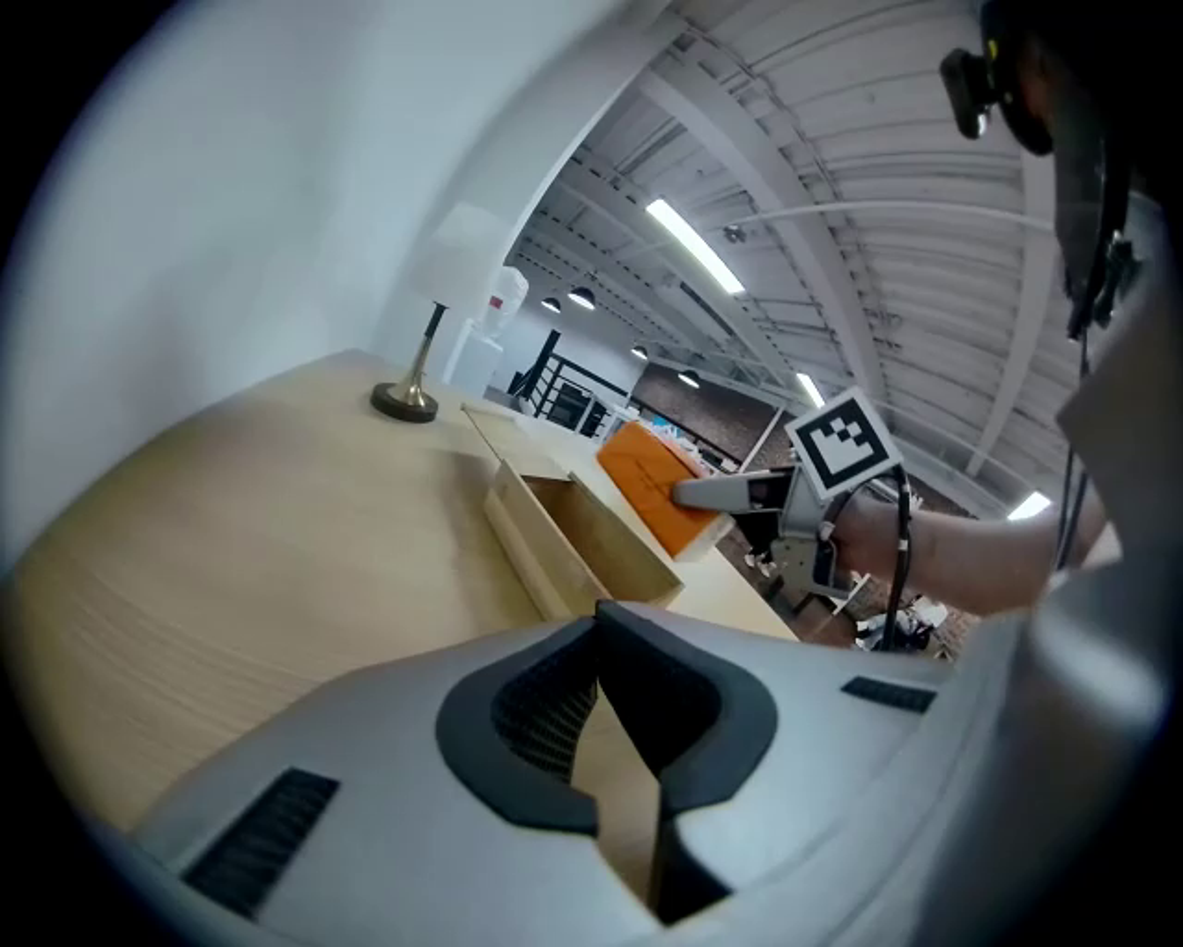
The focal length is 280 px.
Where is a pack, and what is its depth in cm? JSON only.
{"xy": [653, 483], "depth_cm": 29.1}
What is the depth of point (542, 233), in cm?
332.5
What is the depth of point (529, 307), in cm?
445.3
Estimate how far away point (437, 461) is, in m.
0.392
